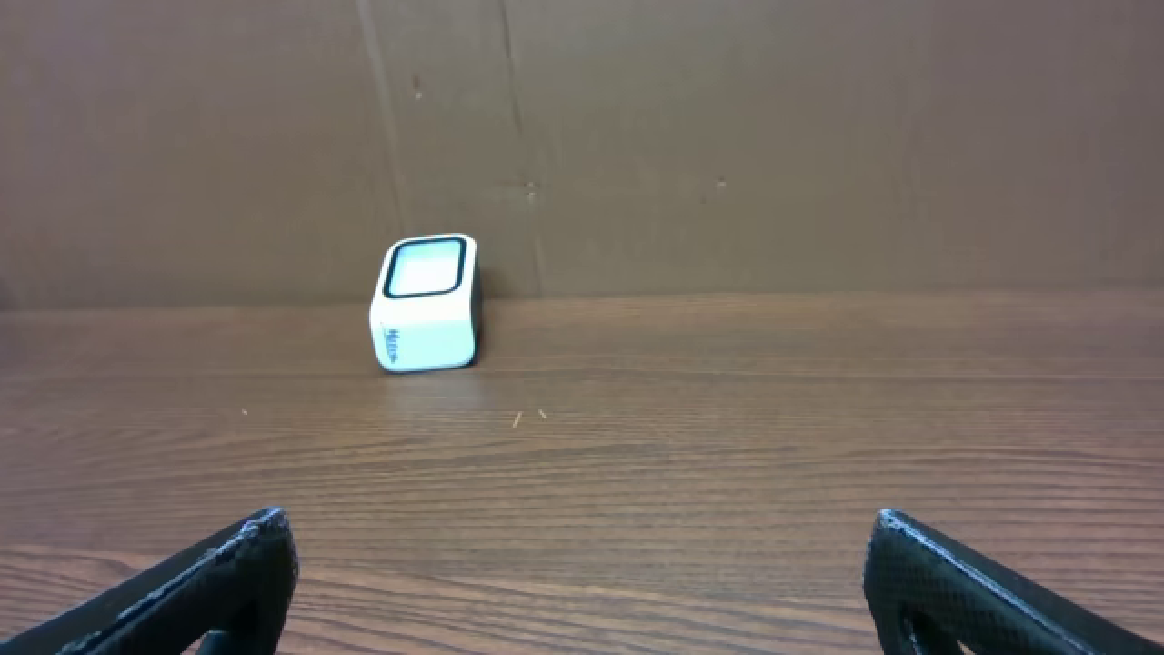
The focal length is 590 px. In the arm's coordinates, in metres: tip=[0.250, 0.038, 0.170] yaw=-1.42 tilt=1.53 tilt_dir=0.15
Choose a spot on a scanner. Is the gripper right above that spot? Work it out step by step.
Scanner: pixel (428, 302)
Where the gripper would land: below the picture
Gap right in the picture ≈ -0.144 m
Gap up in the picture ≈ 0.400 m
Picture right, in the arm's axes = (cos(yaw), sin(yaw)) = (cos(-1.42), sin(-1.42)) = (0.150, -0.989)
Picture up, in the arm's axes = (-sin(yaw), cos(yaw)) = (0.989, 0.150)
Move = gap right × picture right + gap up × picture up = -0.144 × (0.150, -0.989) + 0.400 × (0.989, 0.150) = (0.374, 0.202) m
Target = tip + move = (0.250, 0.038) + (0.374, 0.202) = (0.624, 0.240) m
Distance to move = √(0.374² + 0.202²) = 0.425 m
Lined up (within 0.02 m)? 0.425 ≥ 0.02, so no
